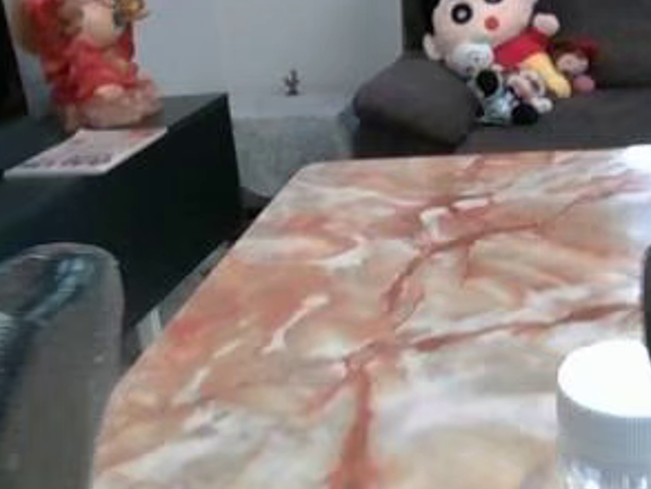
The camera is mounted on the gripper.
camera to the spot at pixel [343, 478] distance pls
40.5 centimetres

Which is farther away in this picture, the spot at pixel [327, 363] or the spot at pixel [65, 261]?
The spot at pixel [327, 363]

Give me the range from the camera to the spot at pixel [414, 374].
48.3 centimetres

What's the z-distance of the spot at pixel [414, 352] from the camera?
50.4 centimetres

